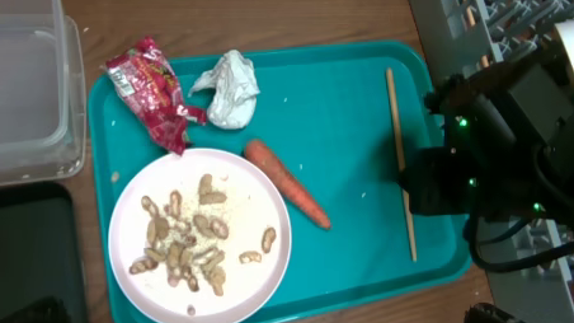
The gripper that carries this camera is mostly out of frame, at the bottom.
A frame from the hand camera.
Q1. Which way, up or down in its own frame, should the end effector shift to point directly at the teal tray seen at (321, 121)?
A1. down

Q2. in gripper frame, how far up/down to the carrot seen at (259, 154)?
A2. 10.7 cm down

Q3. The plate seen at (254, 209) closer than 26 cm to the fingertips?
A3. no

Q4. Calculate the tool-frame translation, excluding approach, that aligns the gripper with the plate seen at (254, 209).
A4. 1.6 cm left and 16.3 cm down

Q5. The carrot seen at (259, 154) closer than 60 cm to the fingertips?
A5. yes

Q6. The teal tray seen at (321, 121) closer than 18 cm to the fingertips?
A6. no

